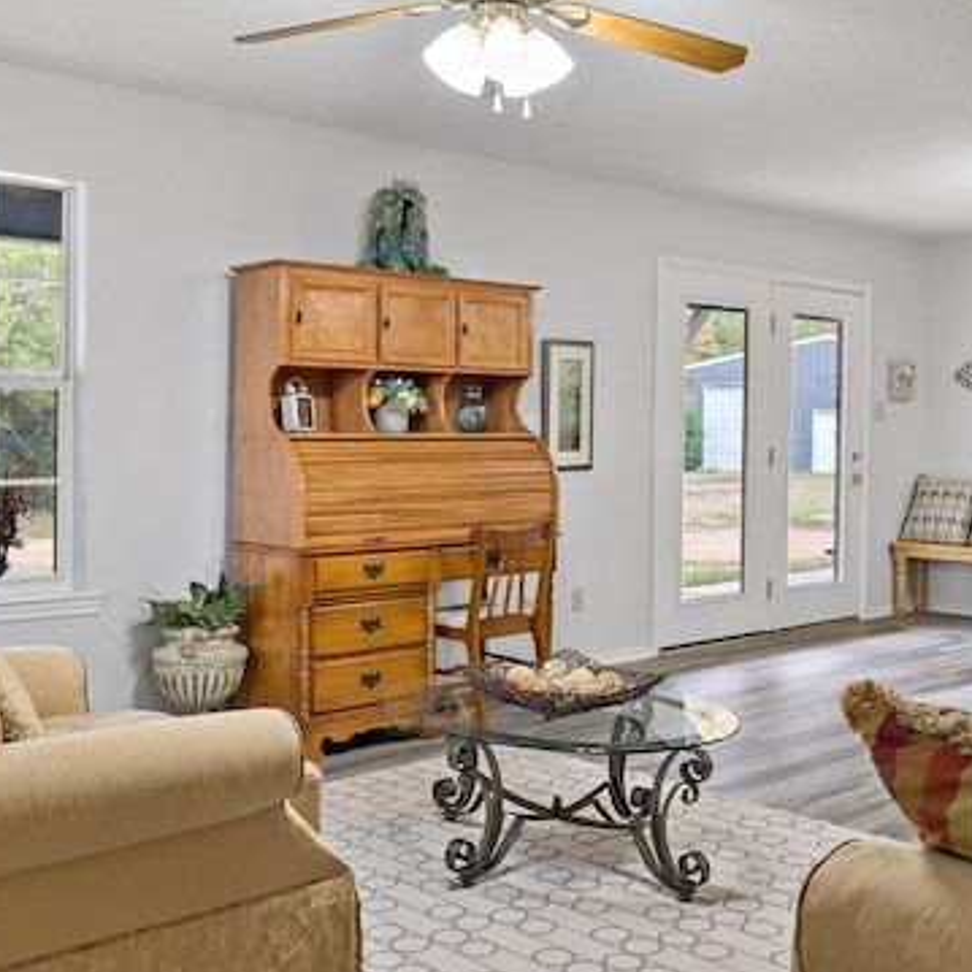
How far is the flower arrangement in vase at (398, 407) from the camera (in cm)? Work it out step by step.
Edge pixels: (366, 403), (428, 403)
Physical size ≈ 24.5 cm
Size in pixels = 428 - 366 = 62 px
Focal length ≈ 1330 px
Depth = focal length × physical size / size in pixels = 1330 × 24.5 / 62 = 525.6 cm
